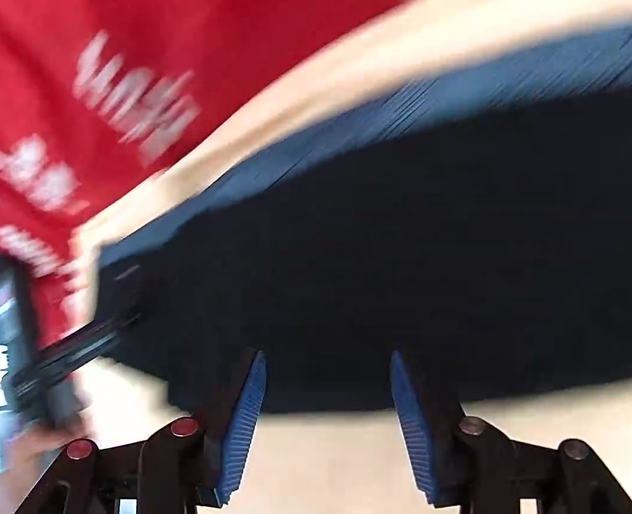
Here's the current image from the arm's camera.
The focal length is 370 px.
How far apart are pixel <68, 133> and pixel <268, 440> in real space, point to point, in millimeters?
435 mm or so.
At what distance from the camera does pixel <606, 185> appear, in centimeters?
The depth is 11.4 cm.
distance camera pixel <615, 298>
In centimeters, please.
I'd say 10.9 cm.
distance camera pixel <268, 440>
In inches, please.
9.3 in from the camera.
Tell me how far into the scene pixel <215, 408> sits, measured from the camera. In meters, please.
0.087 m or so.
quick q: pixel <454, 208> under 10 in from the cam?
yes
